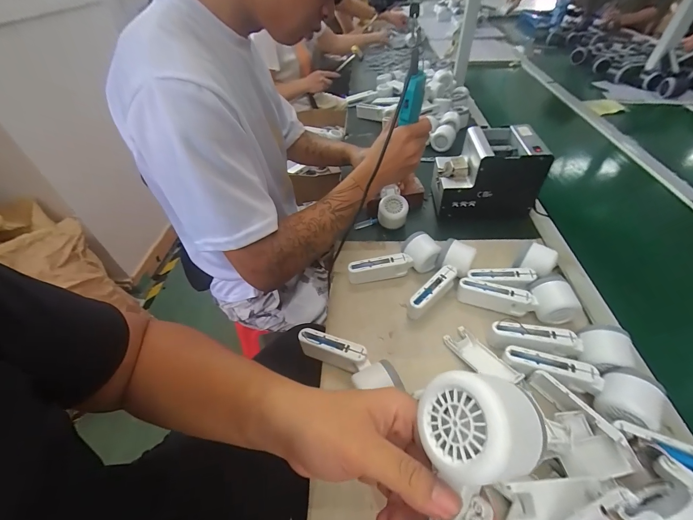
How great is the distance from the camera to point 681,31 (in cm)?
103.1

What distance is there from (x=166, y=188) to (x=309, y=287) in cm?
37.6

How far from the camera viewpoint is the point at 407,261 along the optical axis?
0.528 meters

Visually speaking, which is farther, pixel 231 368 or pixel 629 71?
pixel 629 71

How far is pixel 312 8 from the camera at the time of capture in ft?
1.441

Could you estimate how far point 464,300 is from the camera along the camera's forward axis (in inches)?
20.01

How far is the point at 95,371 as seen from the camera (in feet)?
1.148

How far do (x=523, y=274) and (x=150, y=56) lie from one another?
2.064ft

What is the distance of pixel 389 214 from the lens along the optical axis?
60.4 centimetres

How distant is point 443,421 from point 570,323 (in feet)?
1.304

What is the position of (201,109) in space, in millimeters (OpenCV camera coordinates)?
(-179, -186, 382)

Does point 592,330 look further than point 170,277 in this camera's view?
No

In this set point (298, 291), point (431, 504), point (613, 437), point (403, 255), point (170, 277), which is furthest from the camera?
point (170, 277)

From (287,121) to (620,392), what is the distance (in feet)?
2.591

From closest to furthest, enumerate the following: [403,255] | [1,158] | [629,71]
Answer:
[403,255] < [1,158] < [629,71]

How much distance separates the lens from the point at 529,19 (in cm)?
190.1

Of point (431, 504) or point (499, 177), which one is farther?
point (499, 177)

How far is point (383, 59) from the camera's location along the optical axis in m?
1.514

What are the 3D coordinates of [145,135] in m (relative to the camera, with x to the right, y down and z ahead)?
(-0.268, -0.166, 0.413)

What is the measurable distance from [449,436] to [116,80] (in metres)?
0.570

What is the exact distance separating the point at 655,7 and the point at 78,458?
3.060 m

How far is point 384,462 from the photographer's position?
18.2cm

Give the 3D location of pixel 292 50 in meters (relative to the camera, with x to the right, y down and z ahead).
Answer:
(-0.210, -0.817, 1.207)
